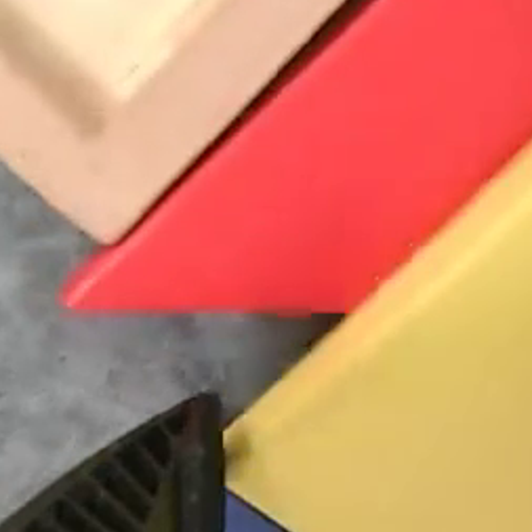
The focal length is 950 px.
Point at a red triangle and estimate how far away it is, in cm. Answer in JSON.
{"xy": [490, 32], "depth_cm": 11.2}
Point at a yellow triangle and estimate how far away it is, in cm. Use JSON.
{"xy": [425, 448], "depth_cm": 12.3}
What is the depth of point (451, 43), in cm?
11.2
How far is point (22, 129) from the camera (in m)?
0.112
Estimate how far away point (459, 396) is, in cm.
12.1
